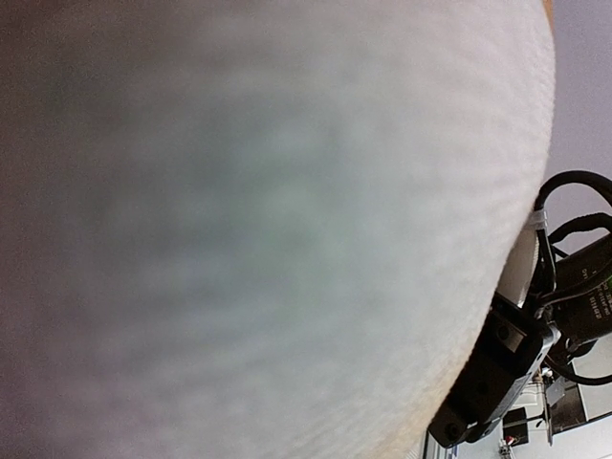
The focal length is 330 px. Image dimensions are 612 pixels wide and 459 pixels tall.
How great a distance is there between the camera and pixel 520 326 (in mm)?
107

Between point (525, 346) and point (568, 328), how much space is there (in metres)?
0.070

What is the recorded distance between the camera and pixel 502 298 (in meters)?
0.123

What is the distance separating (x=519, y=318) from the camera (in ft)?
0.362

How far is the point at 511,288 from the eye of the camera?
4.83 inches

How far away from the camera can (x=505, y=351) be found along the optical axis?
0.353ft

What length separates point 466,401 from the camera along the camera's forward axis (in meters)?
0.115

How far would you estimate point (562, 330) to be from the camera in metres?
0.136

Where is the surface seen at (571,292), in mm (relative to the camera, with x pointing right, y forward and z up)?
(150, 131, -37)

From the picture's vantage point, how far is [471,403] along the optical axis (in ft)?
0.371

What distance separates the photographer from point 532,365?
0.323 feet

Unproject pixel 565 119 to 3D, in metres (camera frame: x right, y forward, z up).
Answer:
(0.459, 0.404, 0.180)

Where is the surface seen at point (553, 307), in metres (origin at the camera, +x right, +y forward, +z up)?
(0.145, 0.141, -0.047)
